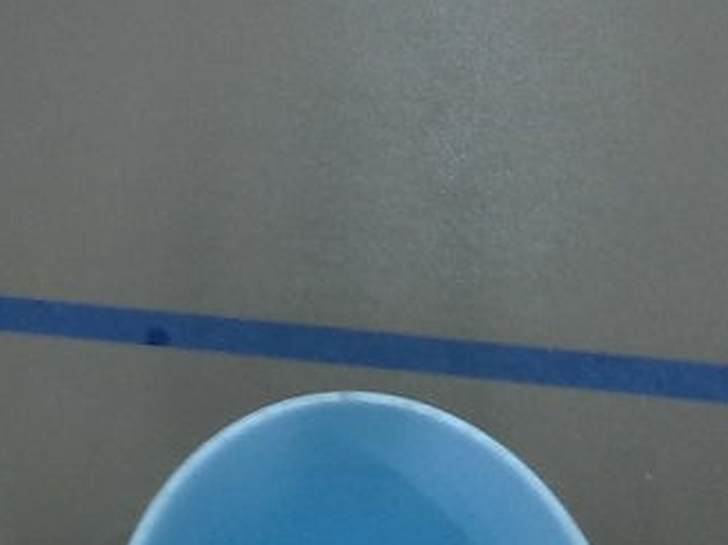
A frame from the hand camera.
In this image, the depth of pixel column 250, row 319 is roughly 27 centimetres.
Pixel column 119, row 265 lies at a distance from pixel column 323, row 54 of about 9 centimetres.
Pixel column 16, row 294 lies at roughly 27 centimetres from the camera.
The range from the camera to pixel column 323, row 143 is 29 centimetres.
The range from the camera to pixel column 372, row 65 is 30 centimetres.
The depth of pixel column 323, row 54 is 30 centimetres.
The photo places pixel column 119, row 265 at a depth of 28 centimetres.
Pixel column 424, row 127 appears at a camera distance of 29 centimetres.
